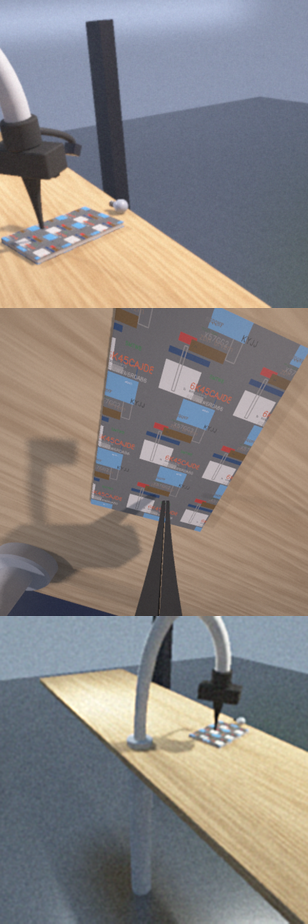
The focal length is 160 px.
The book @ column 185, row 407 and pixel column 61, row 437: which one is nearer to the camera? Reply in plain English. Between pixel column 61, row 437 and the book @ column 185, row 407, the nearer to the camera turns out to be the book @ column 185, row 407.
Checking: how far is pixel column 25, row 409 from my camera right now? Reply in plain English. The range from the camera to pixel column 25, row 409 is 15.8 centimetres.
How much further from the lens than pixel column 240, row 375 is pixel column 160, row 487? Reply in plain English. Depth-wise, pixel column 160, row 487 exceeds pixel column 240, row 375 by 5.5 centimetres.
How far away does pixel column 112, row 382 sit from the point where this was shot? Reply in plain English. In camera coordinates, pixel column 112, row 382 has a depth of 12.7 centimetres.
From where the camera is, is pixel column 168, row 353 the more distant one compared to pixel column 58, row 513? No
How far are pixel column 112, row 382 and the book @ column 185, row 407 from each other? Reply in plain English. The vector from pixel column 112, row 382 to the book @ column 185, row 407 has a length of 6.1 centimetres.
